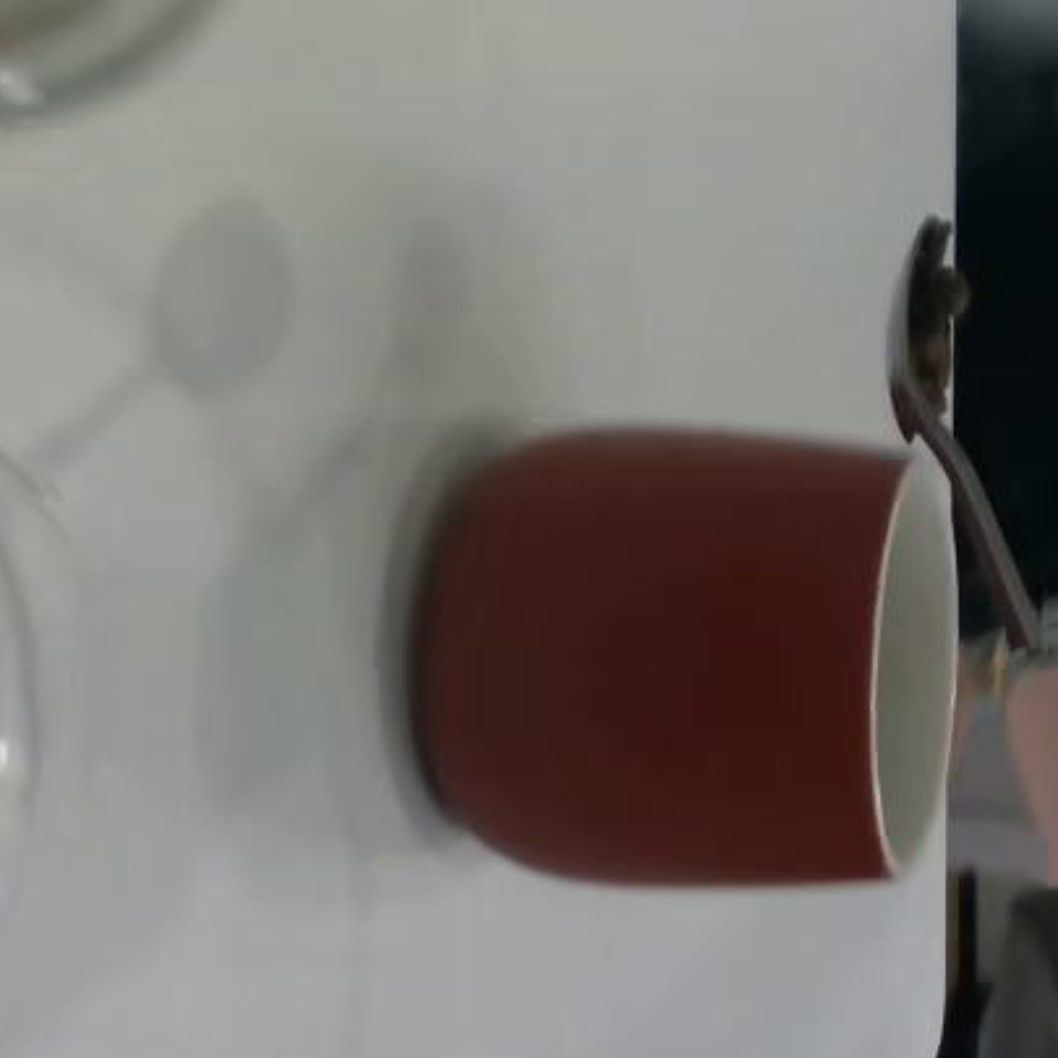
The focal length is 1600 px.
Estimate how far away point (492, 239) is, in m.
0.327
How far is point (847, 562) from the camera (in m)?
0.258
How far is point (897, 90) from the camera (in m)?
0.659
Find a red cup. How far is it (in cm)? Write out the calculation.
Location: (688, 638)
Edges: (684, 434), (684, 881)
Size in the image = 881 - 434 = 447 px
True size: about 8.0 cm
Distance = focal length * true size / size in the image = 1600 * 8.0 / 447 = 28.6 cm
